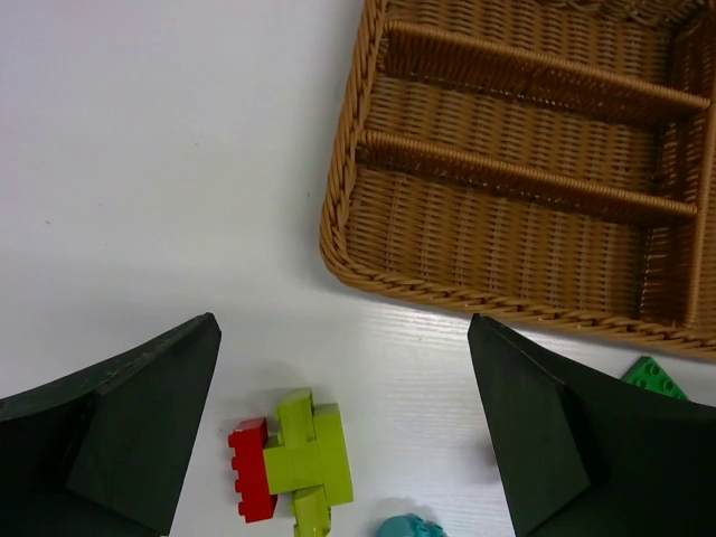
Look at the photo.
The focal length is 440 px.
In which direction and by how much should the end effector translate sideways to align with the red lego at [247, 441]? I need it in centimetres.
Left: 7.3 cm
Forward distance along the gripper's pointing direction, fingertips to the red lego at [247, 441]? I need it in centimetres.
About 2.4 cm
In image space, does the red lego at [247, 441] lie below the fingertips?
Yes
